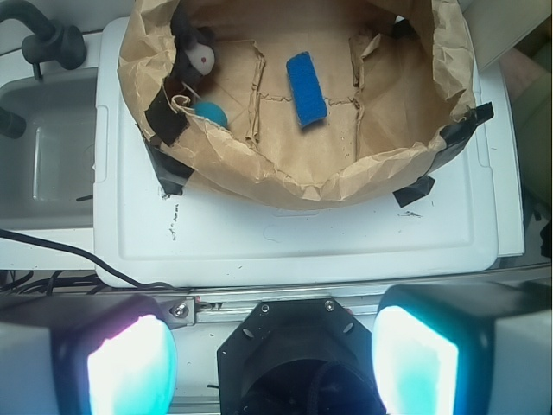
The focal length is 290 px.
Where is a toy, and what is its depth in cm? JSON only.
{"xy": [200, 54], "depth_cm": 25.2}
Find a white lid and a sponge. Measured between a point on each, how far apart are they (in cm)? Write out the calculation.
White lid: at (302, 238), depth ≈ 28.4 cm
Sponge: at (307, 89), depth ≈ 27.7 cm
Difference across the image ≈ 14.7 cm
Depth difference = 28.4 - 27.7 = 0.7 cm
Straight-line distance = √(difference across the image² + depth difference²) = √(14.7² + 0.7²) = 14.7 cm
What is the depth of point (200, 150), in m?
0.169
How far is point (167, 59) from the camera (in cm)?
18.9
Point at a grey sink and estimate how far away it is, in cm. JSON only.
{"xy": [43, 165], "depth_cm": 36.5}
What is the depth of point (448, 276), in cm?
28.1
